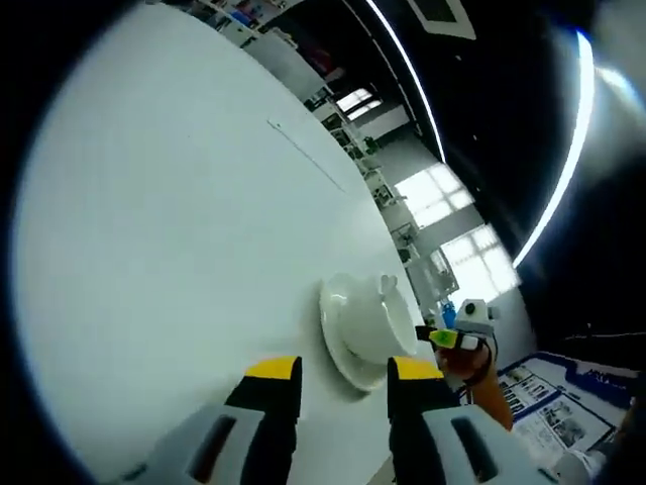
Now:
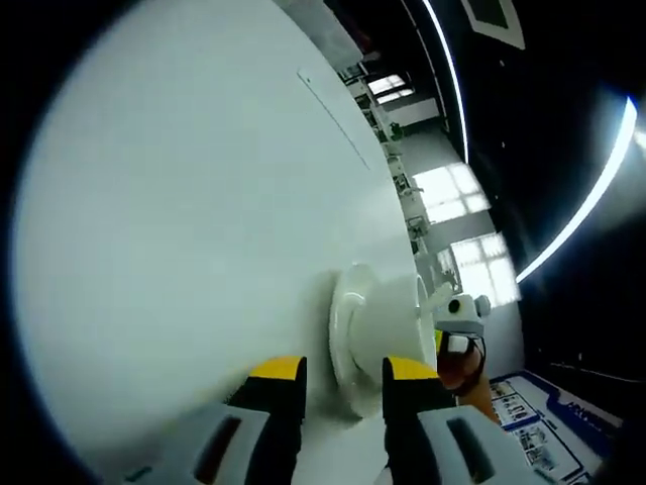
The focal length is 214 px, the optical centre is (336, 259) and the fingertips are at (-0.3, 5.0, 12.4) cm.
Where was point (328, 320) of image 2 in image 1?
[321, 321]
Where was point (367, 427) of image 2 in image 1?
[372, 407]
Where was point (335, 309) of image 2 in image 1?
[324, 311]
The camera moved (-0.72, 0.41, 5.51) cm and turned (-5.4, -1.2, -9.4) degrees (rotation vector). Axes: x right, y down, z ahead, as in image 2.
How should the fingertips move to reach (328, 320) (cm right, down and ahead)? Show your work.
Same point in image 1: (321, 321)
Lens distortion: too large to triangulate
Depth ≈ 16.8 cm
Right of the camera ≈ -0.7 cm
Down from the camera ≈ 5.0 cm
Offset = (right, down, depth) - fingertips = (-0.7, 5.0, 16.8) - (-0.3, 5.0, 12.4) = (-0.4, 0.0, 4.4) cm
If I closed now, would that point be between the fingertips? no
